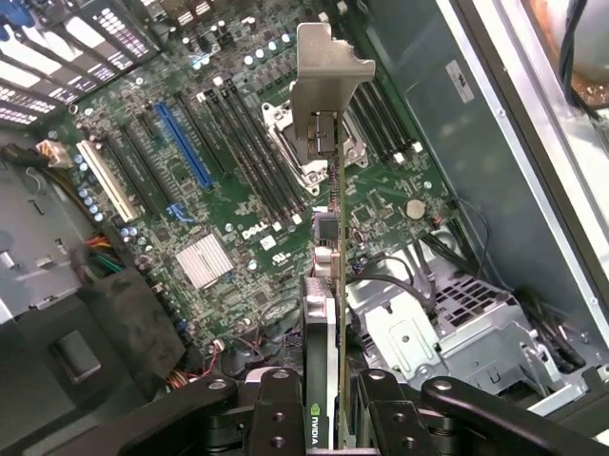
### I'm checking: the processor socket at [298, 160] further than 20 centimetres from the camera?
Yes

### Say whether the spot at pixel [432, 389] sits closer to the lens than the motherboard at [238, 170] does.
Yes

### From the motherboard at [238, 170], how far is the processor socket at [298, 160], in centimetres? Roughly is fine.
The straight-line distance between the motherboard at [238, 170] and the processor socket at [298, 160] is 6 centimetres.

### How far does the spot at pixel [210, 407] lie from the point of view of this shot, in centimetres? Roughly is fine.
The spot at pixel [210, 407] appears at a camera distance of 9 centimetres.

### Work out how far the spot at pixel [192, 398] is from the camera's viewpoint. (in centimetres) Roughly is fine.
The distance from the camera to the spot at pixel [192, 398] is 9 centimetres.

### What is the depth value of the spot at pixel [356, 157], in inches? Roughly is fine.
The depth of the spot at pixel [356, 157] is 15 inches.

